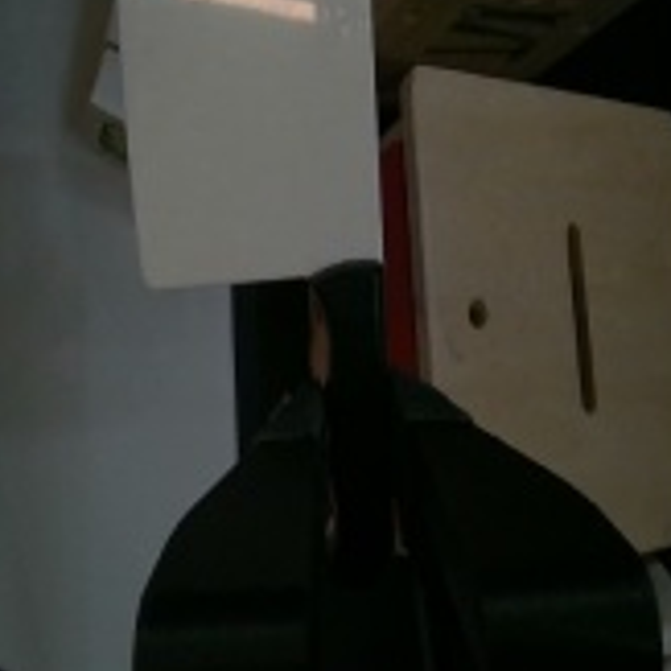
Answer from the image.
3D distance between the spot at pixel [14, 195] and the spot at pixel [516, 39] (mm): 249
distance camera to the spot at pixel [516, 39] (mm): 334
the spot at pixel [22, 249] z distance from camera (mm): 270
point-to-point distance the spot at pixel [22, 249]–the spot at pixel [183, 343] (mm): 74
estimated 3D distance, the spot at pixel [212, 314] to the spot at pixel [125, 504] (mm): 74
